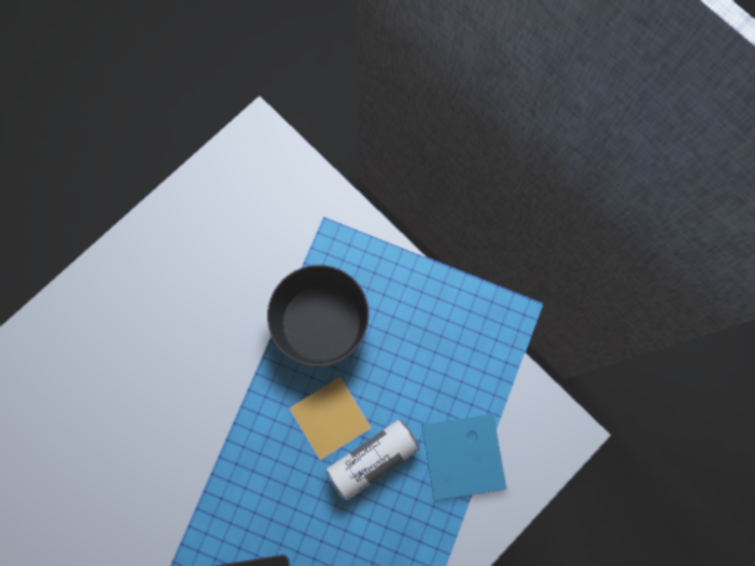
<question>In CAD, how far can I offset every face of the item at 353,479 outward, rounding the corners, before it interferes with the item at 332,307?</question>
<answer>Approx. 0.12 m</answer>
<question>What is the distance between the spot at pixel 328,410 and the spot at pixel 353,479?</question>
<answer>Approx. 0.12 m</answer>
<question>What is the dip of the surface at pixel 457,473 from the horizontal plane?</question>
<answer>Approx. 0°</answer>
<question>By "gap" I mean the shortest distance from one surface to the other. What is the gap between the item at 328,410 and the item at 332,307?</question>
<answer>Approx. 0.03 m</answer>
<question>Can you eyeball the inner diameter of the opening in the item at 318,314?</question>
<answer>Approx. 0.14 m</answer>
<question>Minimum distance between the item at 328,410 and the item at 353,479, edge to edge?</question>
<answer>Approx. 0.02 m</answer>
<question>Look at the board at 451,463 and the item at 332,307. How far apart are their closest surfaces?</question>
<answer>Approx. 0.15 m</answer>
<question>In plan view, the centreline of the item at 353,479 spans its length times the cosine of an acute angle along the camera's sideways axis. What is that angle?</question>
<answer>Approx. 34°</answer>
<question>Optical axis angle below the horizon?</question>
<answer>Approx. 78°</answer>
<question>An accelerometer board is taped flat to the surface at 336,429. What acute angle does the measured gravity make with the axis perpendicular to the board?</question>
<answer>Approx. 0°</answer>
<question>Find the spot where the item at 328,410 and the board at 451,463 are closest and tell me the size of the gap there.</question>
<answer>Approx. 0.08 m</answer>
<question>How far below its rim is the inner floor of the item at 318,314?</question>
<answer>Approx. 0.08 m</answer>
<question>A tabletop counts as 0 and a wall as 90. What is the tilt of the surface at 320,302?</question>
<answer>Approx. 0°</answer>
